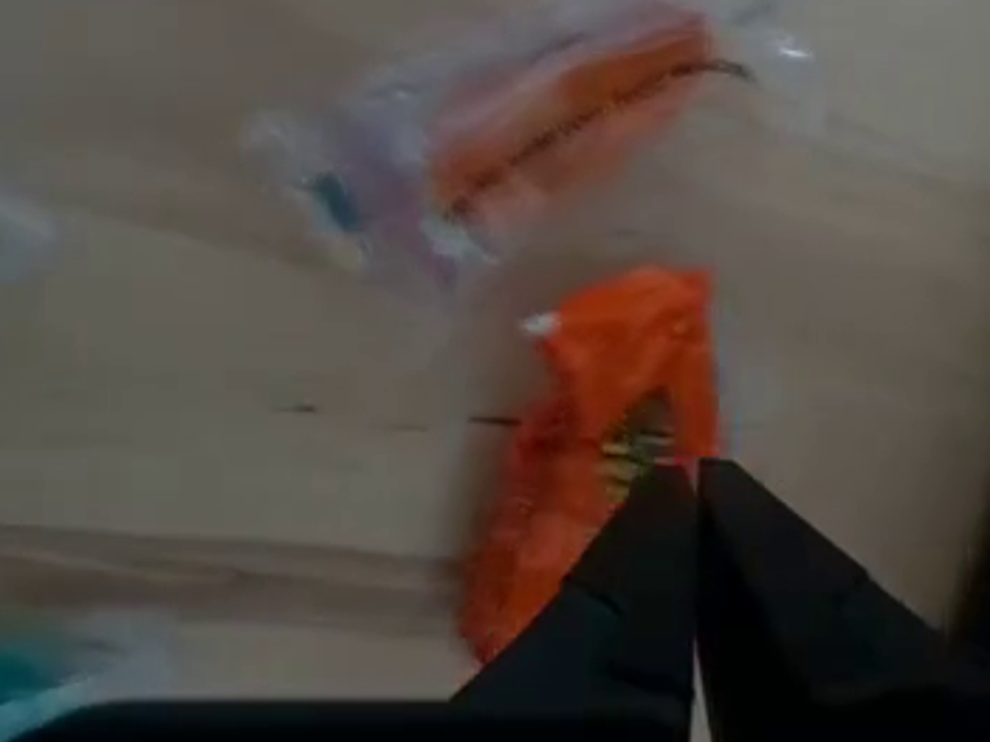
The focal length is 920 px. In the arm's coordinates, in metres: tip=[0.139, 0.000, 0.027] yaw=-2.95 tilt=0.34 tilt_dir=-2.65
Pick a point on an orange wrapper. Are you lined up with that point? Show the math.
Orange wrapper: pixel (624, 418)
Where the gripper would land: (581, 393)
Error right in the image ≈ 0.007 m
Error up in the image ≈ -0.004 m
Image right, in the arm's axes = (cos(yaw), sin(yaw)) = (cos(-2.95), sin(-2.95)) = (-0.982, -0.190)
Image up, in the arm's axes = (-sin(yaw), cos(yaw)) = (0.190, -0.982)
Move = error right × image right + error up × image up = 0.007 × (-0.982, -0.190) + (-0.004) × (0.190, -0.982) = (-0.008, 0.003) m
New position = tip + move = (0.139, 0.000) + (-0.008, 0.003) = (0.131, 0.003) m
Length of the move = √((-0.008)² + 0.003²) = 0.009 m
Lined up (within 0.02 m)? 0.009 < 0.02, so yes
